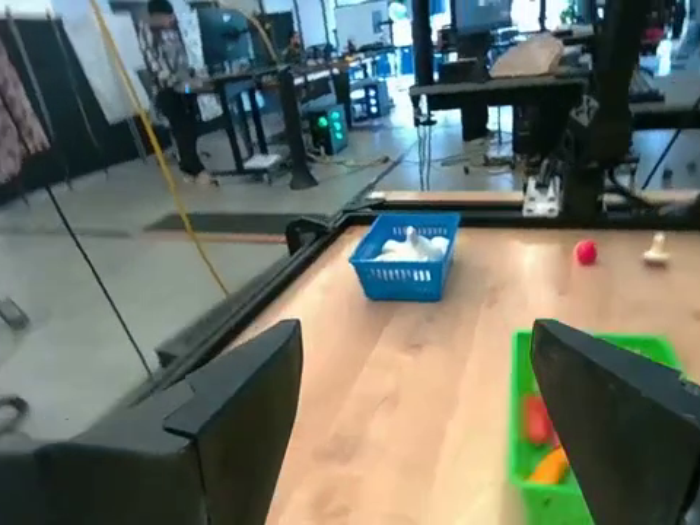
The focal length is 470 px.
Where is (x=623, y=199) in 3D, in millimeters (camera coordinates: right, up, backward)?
(406, 94, -677)

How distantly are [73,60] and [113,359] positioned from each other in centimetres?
391.3

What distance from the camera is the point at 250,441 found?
7.6 centimetres

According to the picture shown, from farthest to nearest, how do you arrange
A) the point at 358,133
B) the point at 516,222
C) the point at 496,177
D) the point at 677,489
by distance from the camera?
1. the point at 358,133
2. the point at 496,177
3. the point at 516,222
4. the point at 677,489

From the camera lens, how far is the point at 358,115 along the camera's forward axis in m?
5.232

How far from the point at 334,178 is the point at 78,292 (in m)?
2.286

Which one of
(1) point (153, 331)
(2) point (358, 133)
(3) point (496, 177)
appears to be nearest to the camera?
(1) point (153, 331)

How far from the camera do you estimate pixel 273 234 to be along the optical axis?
3.250 metres

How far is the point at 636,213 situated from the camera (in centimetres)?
63.5

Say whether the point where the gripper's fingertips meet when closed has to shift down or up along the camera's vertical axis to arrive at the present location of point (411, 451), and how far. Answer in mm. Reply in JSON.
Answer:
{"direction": "down", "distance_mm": 122}

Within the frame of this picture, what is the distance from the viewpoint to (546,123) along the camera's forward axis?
1199 millimetres

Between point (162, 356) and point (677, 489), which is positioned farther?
point (162, 356)

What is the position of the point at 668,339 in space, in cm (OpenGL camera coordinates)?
(29.7, -7.1, -42.0)

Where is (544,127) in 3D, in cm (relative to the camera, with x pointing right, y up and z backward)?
(50.9, 35.3, -120.7)

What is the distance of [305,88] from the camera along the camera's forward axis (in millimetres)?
4628

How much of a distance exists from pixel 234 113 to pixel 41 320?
2.769m

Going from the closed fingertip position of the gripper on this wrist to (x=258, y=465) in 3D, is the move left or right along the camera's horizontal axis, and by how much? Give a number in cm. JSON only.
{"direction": "left", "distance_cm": 3.1}

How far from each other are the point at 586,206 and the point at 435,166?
3.410m

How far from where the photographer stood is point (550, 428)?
1.104ft

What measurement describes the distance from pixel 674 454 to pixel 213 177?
5.079 m

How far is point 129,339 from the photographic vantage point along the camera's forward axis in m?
2.262

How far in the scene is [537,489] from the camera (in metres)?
0.244

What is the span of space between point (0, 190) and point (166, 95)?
1.614m

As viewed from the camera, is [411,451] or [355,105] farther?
[355,105]

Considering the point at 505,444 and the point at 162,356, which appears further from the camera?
the point at 162,356

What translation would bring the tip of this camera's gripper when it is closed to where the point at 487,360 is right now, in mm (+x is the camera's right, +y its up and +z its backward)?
(112, -71, -324)

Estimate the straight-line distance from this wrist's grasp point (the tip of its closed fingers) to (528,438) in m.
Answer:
0.273
